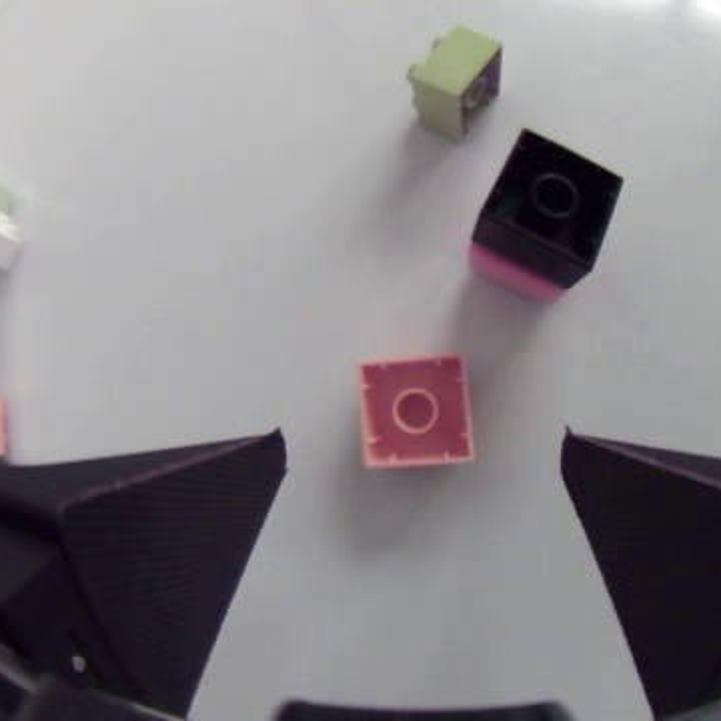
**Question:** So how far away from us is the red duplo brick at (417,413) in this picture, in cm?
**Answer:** The camera is 13.2 centimetres from the red duplo brick at (417,413).

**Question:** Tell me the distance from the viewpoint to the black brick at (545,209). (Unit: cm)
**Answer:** Close to 11.1 centimetres.

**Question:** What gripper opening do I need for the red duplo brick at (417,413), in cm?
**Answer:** Looks like 3.3 centimetres.

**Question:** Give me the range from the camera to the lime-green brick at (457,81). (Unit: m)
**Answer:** Its depth is about 0.135 metres.

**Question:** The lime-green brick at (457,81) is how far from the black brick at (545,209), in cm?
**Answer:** It's about 6.0 centimetres.

